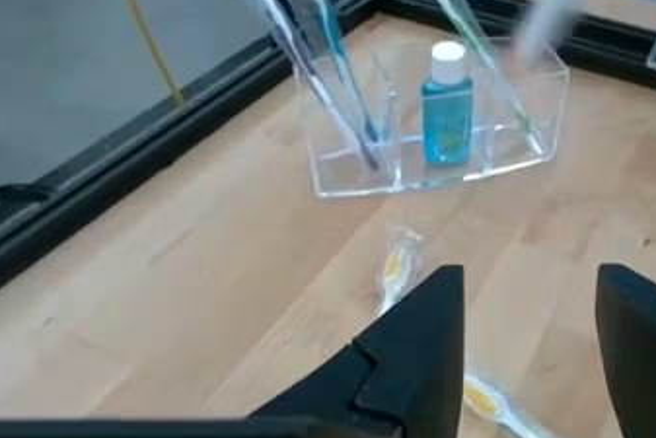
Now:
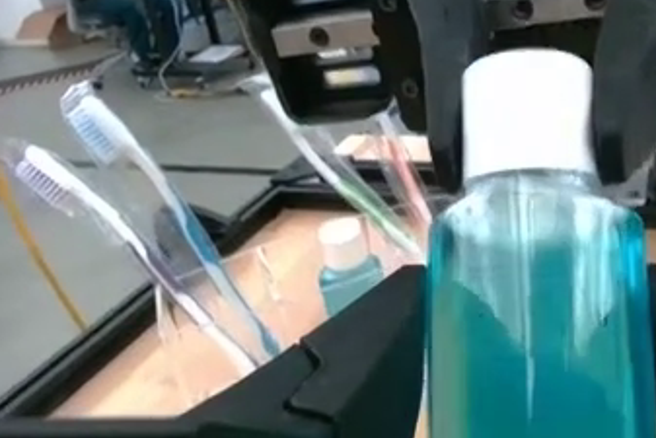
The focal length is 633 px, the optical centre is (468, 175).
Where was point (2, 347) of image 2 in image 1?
[77, 75]
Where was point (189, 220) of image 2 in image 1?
[329, 16]
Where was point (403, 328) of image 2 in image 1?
on the gripper
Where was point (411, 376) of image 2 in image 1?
on the gripper
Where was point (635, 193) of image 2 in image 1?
out of view
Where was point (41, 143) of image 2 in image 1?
out of view
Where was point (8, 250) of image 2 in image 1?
out of view
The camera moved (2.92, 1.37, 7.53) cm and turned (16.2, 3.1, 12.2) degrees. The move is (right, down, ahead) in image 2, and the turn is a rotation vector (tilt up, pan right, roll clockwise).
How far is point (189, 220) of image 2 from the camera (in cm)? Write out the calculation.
In image 1: (329, 16)
Lens distortion: small
Corrected for the turn = (329, 16) rotated by (-16.2, -3.1, -12.2) degrees = (285, 232)
Shift in x = 285 − 189 = 96 px
Pixels from centre = 285 − 468 = -183 px
Depth = (focal length × move right − pixels from centre × move ahead) / shift = (633 × 2.92 − (-183) × 7.53) / 96 = (1848.36 − (-1377.99)) / 96 = 3226.35 / 96 = 33.6 cm
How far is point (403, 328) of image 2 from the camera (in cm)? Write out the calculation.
In image 1: it moves with the camera, so can't triangulate
Depth ≈ 8.4 cm
